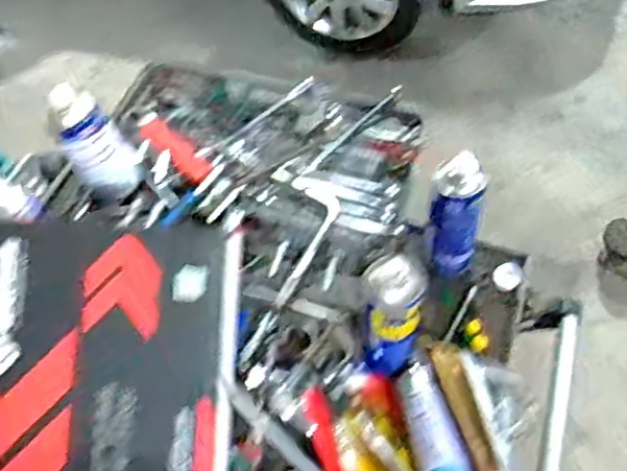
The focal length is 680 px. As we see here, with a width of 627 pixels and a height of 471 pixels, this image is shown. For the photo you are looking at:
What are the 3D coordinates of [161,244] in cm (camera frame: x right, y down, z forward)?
(-20.1, 1.0, 92.3)

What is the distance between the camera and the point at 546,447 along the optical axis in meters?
0.818

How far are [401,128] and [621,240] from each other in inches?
36.68

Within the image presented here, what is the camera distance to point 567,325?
0.885 meters

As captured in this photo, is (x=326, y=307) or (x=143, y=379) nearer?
(x=143, y=379)

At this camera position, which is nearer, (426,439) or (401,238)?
(426,439)

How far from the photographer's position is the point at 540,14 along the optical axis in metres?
1.984

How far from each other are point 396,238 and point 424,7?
58.73 inches

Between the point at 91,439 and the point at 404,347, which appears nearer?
the point at 91,439

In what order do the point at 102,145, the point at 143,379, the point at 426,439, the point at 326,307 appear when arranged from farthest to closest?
the point at 102,145 → the point at 326,307 → the point at 426,439 → the point at 143,379

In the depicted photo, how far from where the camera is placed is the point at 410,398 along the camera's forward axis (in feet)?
2.565

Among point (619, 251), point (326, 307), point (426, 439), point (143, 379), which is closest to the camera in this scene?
point (143, 379)

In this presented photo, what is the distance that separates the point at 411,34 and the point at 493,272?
60.06 inches

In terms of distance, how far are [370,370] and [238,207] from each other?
288mm

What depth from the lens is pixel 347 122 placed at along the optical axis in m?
1.040

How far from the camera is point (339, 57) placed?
242.9 cm

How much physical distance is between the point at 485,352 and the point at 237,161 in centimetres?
42.2

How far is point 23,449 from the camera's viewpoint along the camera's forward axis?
0.720 m

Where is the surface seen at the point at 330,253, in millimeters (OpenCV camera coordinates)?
(23, 21, 908)

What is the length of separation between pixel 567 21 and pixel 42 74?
1.771 metres

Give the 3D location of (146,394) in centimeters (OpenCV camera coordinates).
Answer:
(-16.0, 15.0, 68.5)

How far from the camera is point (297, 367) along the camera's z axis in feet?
2.546

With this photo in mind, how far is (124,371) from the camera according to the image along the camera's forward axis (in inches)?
26.73
